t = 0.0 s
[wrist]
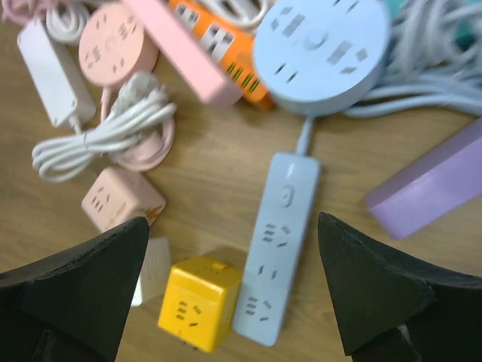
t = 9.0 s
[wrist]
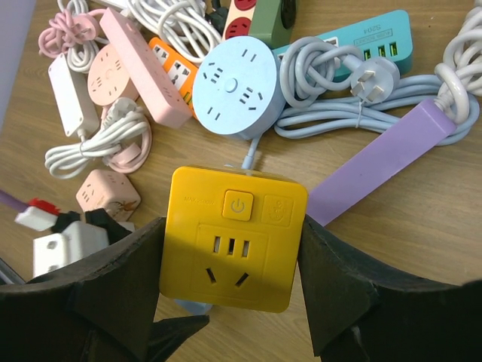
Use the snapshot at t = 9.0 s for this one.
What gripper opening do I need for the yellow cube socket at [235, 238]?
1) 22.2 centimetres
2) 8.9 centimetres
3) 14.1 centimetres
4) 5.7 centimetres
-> 4
